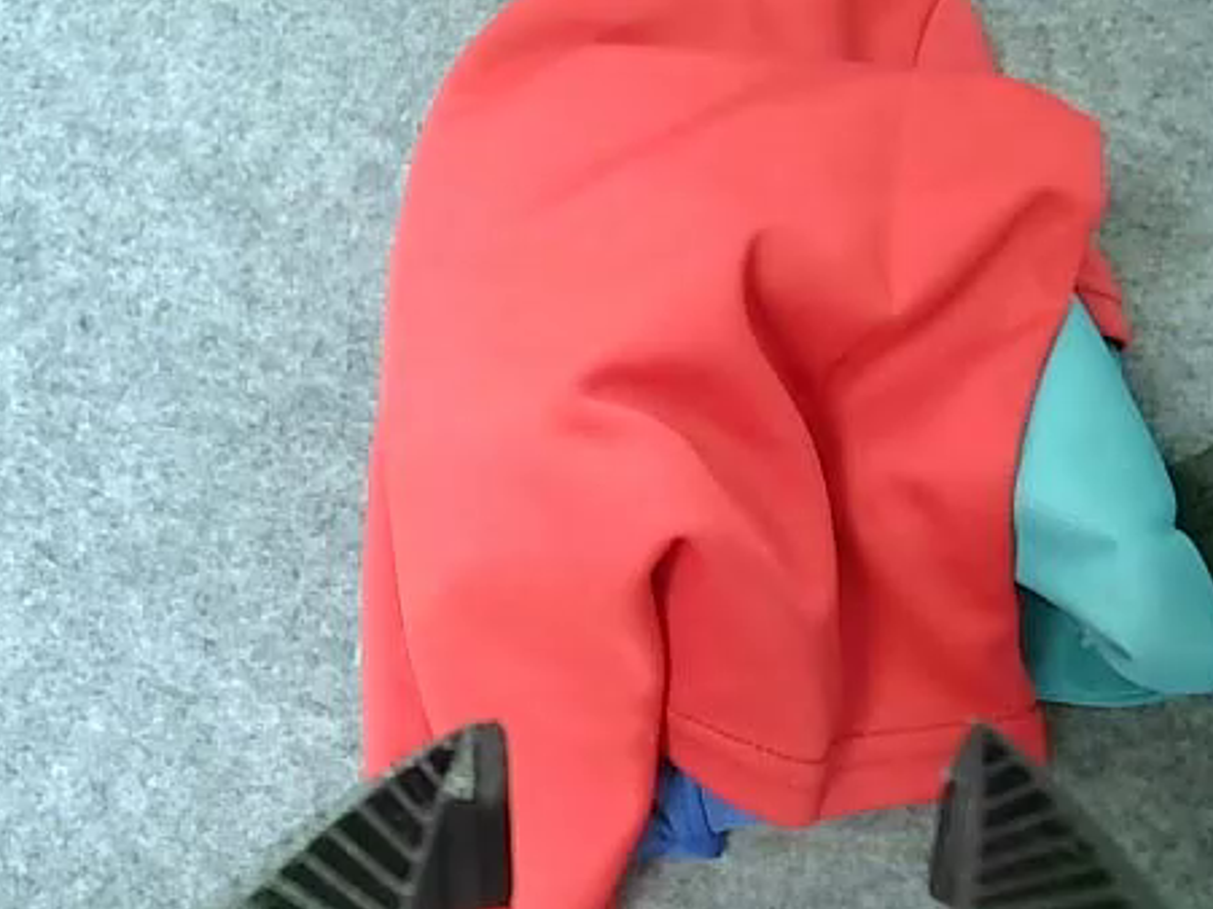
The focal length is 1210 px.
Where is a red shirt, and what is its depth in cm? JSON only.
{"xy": [719, 364], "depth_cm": 22.3}
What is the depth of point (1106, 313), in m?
0.27
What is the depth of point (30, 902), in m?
0.32
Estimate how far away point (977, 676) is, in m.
0.26
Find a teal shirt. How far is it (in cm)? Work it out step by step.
Position in the image: (1093, 525)
Endpoints: (1016, 545), (1172, 487)
Size in pixels = sqrt((1172 - 1016)^2 + (545 - 487)^2) = 166 px
True size ≈ 3.4 cm
Depth = focal length * true size / size in pixels = 1210 * 3.4 / 166 = 24.8 cm
